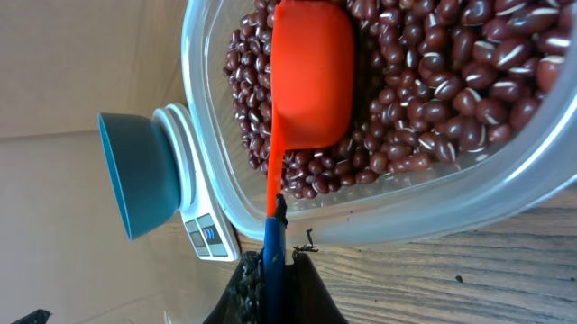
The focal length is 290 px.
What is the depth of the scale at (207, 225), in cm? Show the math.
Real size ≈ 20.2 cm
Edge pixels: (163, 108), (220, 260)
Size in the image = √((220 − 163)² + (260 − 108)²) = 162 px
Distance = focal length × real size ÷ size in the image = 290 × 20.2 ÷ 162 = 36.2 cm
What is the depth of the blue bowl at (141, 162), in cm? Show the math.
Real size ≈ 13.8 cm
Edge pixels: (129, 115), (157, 227)
Size in the image = √((157 − 129)² + (227 − 115)²) = 115 px
Distance = focal length × real size ÷ size in the image = 290 × 13.8 ÷ 115 = 34.8 cm
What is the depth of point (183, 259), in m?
0.620
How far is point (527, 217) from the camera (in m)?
0.108
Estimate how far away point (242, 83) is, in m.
0.138
